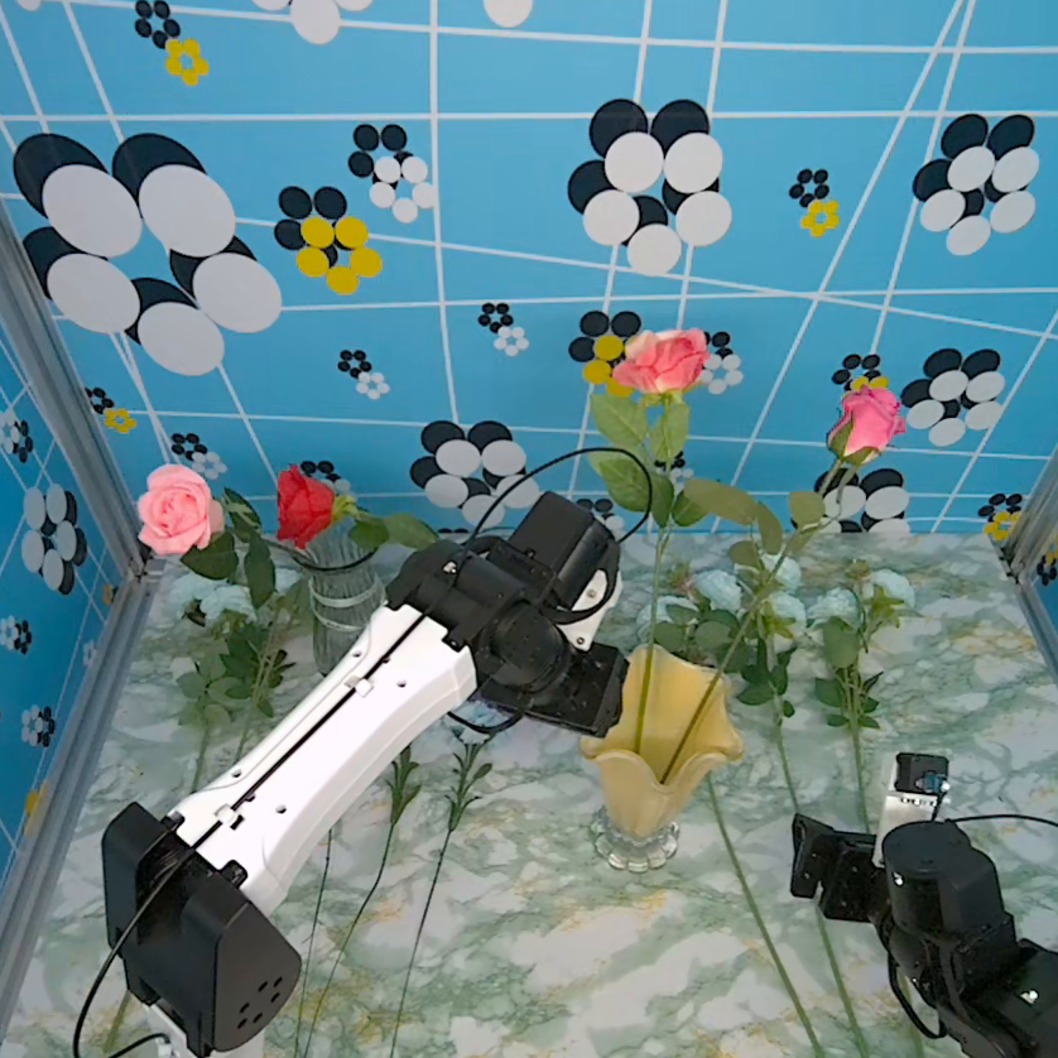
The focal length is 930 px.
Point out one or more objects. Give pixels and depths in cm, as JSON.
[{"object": "red rose stem", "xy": [309, 509], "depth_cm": 85.2}, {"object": "white blue flower stem", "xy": [713, 788], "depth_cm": 100.1}]
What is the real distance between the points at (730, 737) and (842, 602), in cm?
38.3
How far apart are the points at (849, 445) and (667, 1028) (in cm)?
53.8
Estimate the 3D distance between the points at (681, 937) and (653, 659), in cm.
28.2
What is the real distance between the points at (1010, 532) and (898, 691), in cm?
34.3
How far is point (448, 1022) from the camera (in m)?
0.853
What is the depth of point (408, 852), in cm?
96.0
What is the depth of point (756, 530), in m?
0.777
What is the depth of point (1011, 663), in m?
1.117
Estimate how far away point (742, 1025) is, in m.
0.851
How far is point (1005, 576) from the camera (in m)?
1.217
